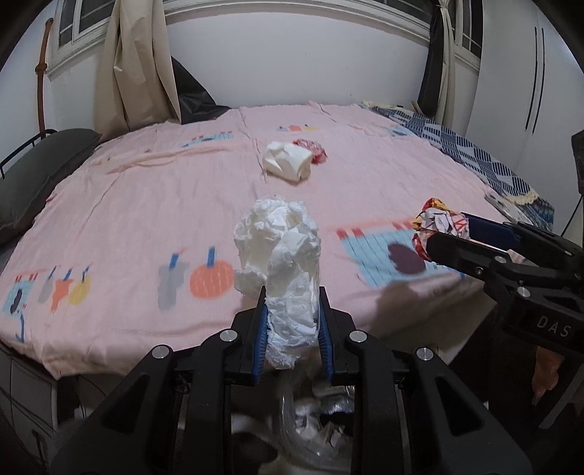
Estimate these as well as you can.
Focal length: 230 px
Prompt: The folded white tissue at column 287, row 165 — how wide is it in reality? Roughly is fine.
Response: 81 millimetres

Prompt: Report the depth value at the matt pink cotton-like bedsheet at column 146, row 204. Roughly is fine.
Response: 308 millimetres

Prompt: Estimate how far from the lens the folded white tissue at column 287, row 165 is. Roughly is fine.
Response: 327 millimetres

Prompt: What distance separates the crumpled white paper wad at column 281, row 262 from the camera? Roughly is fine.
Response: 101 millimetres

